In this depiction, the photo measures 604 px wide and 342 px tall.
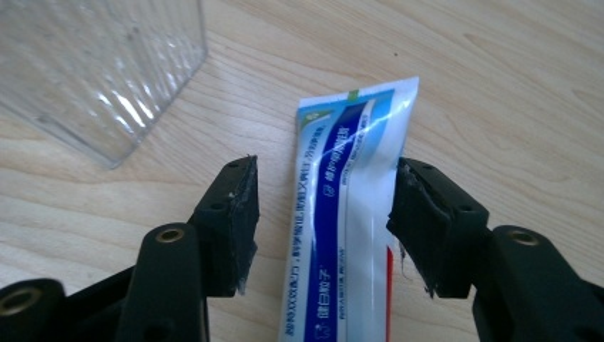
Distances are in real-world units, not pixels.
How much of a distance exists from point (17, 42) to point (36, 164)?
0.09 meters

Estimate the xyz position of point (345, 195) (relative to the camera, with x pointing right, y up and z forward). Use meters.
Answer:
(0.017, -0.010, 0.120)

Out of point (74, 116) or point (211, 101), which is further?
point (211, 101)

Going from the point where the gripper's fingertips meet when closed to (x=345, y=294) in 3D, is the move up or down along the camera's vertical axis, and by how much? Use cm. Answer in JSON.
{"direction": "down", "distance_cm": 3.5}

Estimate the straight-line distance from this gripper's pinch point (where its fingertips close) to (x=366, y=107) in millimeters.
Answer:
41

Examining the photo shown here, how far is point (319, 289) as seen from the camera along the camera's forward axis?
0.335 ft

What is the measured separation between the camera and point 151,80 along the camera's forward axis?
0.12m

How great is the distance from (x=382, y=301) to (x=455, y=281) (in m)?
0.04

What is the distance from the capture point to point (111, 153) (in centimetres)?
12.8

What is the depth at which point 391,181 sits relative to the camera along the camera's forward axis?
0.426ft

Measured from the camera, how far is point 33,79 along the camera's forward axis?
78 millimetres

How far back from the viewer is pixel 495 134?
172 mm

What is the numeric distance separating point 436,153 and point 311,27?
0.10 metres

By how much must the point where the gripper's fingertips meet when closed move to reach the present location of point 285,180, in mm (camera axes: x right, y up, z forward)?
(-16, 2, 35)

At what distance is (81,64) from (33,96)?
0.01 metres

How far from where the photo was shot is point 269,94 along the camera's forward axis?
15.9 cm

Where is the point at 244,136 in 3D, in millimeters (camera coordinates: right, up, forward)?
(-28, 17, 150)

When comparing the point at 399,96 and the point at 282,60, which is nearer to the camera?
the point at 399,96

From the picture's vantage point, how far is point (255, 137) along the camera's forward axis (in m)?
0.15

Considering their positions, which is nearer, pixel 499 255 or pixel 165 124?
pixel 499 255

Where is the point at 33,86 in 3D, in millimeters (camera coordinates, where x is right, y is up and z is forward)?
(-69, 22, 79)

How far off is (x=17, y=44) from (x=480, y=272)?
118 millimetres

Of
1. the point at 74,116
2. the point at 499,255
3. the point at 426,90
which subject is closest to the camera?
the point at 499,255

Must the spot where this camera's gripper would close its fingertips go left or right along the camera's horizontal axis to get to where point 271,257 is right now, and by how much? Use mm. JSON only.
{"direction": "left", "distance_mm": 22}

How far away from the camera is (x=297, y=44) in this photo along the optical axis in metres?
0.17

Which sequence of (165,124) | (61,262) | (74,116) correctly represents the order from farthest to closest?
(165,124) > (61,262) > (74,116)

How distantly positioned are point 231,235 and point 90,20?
7.0 cm
